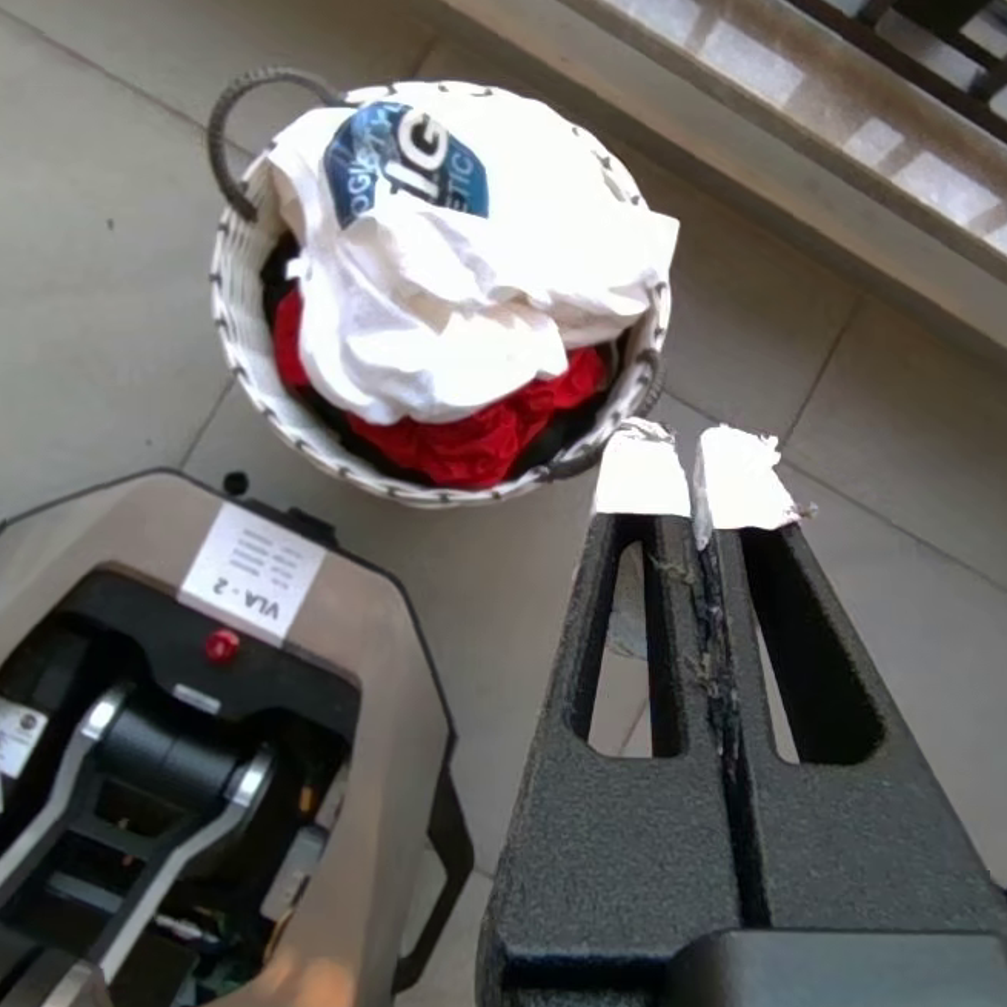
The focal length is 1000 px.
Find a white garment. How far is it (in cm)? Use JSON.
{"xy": [455, 299], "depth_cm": 76.8}
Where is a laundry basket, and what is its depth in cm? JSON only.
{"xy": [251, 229], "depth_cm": 87.6}
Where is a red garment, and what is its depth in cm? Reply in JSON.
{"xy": [463, 452], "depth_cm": 84.9}
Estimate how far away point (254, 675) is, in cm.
94.2
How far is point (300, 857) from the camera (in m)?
1.04
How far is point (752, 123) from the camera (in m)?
1.02
